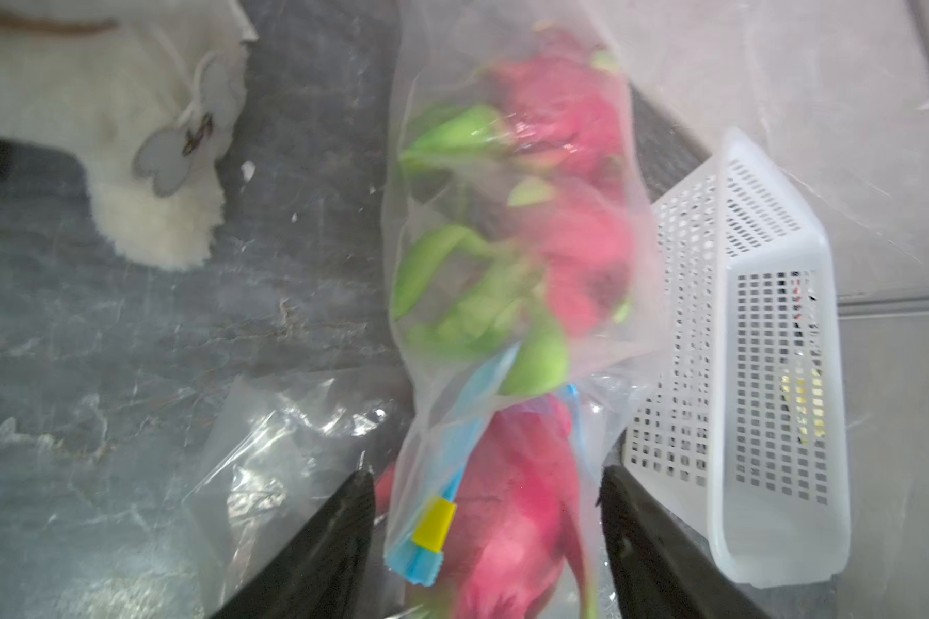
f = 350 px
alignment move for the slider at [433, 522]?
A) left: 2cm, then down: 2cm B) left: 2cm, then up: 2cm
A
